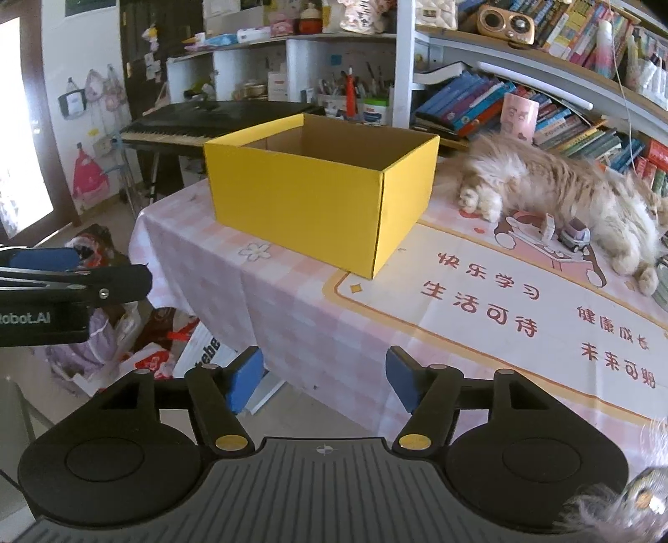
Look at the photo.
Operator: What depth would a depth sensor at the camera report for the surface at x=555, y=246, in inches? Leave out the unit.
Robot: 15.2
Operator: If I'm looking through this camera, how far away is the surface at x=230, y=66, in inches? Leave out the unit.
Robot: 40.4
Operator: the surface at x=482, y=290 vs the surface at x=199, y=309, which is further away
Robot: surface at x=199, y=309
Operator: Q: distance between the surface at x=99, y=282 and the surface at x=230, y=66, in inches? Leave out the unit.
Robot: 50.9
